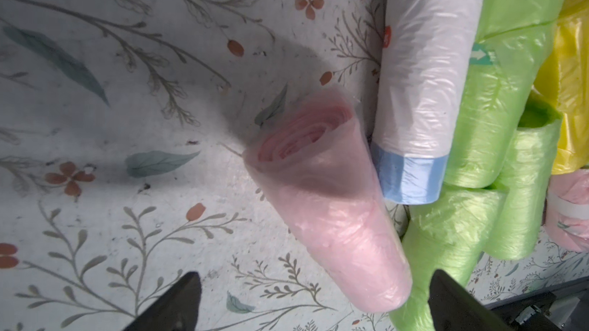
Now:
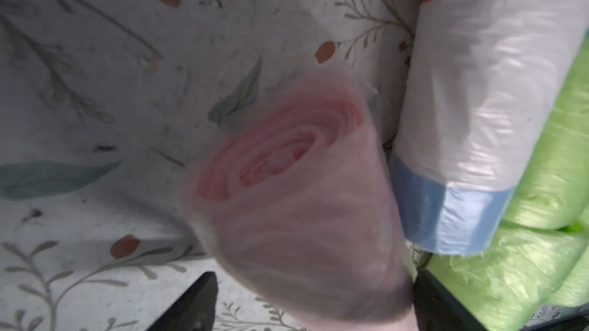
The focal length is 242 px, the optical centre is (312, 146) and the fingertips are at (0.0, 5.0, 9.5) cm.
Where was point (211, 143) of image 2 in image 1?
[256, 138]
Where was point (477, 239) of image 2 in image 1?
[428, 192]
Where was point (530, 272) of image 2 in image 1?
[470, 220]
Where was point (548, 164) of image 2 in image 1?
[469, 142]
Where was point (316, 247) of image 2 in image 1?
[328, 191]
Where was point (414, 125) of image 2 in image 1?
[383, 121]
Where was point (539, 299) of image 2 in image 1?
[479, 240]
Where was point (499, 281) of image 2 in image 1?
[452, 231]
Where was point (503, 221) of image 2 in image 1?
[448, 184]
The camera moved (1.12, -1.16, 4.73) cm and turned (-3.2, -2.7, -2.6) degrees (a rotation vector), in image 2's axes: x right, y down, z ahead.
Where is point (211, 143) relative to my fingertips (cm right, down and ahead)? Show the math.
Match in image 1: (256, 138)
Lens distortion: small
With the camera's turn undone = (256, 138) rotated by (3.2, 2.7, 2.6) degrees = (268, 122)
Parallax in x = 268 - 211 = 57 px
Pixels from centre = 268 - 312 = -44 px
Depth = (focal length × move right - pixels from centre × move ahead) / parallax = (242 × 1.12 - (-44) × 4.73) / 57 = (271.04 - (-208.12)) / 57 = 479.16 / 57 = 8.4 cm
Right of the camera = (x - centre x) × depth / focal length = (211 - 312) × 8.4 / 242 = -3.5 cm
Down from the camera = (y - centre y) × depth / focal length = (143 - 146) × 8.4 / 242 = -0.1 cm
Offset = (right, down, depth) - fingertips = (-3.5, -0.1, 8.4) - (0.0, 5.0, 9.5) = (-3.5, -5.1, -1.1) cm
Between the fingers? no
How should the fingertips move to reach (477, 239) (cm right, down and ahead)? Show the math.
Match in image 1: (428, 192)
Lens distortion: small
With the camera's turn undone = (428, 192) rotated by (3.2, 2.7, 2.6) degrees = (439, 185)
Parallax in y = 185 - 239 = -54 px
Pixels from centre = 185 - 146 = 39 px
Depth = (focal length × move down - pixels from centre × move ahead) / parallax = (242 × (-1.16) - 39 × 4.73) / (-54) = (-280.72 - 184.47) / (-54) = -465.19 / (-54) = 8.6 cm
Right of the camera ≈ 5.9 cm
Down from the camera ≈ 3.1 cm
Offset = (right, down, depth) - fingertips = (5.9, 3.1, 8.6) - (0.0, 5.0, 9.5) = (5.9, -1.9, -0.9) cm
Between the fingers? no
